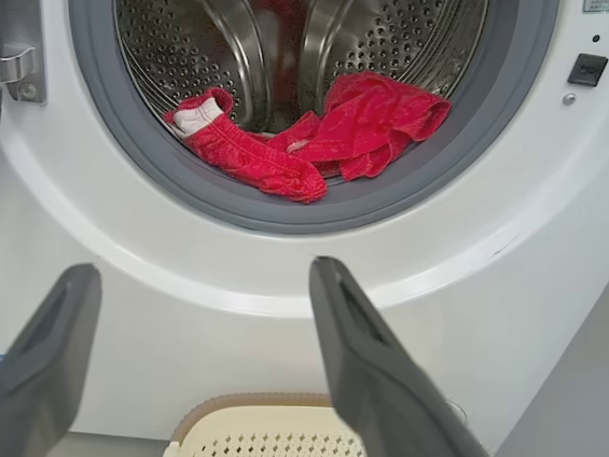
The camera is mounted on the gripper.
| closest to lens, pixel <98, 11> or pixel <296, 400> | Pixel <98, 11>. |
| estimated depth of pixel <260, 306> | 46.2 cm. |
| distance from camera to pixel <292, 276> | 46.1 cm. |
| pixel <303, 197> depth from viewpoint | 44.3 cm. |
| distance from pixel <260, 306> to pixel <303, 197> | 10.1 cm. |
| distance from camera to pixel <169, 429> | 53.7 cm. |
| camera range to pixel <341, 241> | 45.0 cm. |
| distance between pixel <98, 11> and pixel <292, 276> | 26.1 cm. |
